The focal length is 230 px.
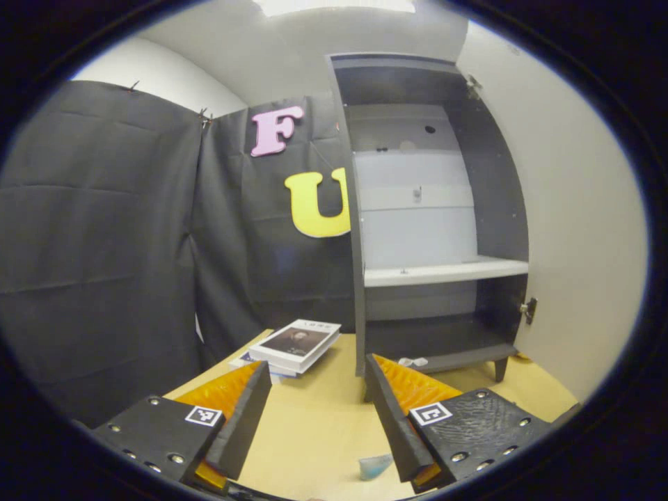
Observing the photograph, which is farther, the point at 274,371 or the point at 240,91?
the point at 240,91

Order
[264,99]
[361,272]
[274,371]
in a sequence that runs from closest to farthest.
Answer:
1. [361,272]
2. [274,371]
3. [264,99]

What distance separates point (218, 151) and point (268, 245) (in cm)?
28.7

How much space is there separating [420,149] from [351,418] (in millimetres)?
379

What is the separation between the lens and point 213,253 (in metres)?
0.400

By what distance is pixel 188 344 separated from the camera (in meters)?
0.351

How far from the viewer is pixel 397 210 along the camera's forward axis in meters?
0.275

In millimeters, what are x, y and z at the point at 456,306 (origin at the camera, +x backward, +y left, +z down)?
(-265, -171, 86)

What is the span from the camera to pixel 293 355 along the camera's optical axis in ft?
0.689

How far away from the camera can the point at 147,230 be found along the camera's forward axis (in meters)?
0.309

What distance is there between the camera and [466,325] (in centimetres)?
22.5

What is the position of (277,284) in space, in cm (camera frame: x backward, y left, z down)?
(-39.5, 10.4, 7.1)

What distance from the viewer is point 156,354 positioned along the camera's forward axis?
281 mm

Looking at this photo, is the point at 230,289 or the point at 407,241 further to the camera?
the point at 230,289

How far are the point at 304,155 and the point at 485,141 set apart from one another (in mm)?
319

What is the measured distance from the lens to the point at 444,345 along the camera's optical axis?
19.0cm

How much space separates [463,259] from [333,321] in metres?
0.252

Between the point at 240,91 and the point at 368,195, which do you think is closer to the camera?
the point at 368,195

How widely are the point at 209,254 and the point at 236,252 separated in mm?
64

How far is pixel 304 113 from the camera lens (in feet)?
1.307

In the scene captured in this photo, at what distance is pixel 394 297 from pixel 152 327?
16.77 inches

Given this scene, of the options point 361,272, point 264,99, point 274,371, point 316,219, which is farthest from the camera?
point 264,99

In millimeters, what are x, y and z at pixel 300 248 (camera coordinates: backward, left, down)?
(-388, 59, -5)
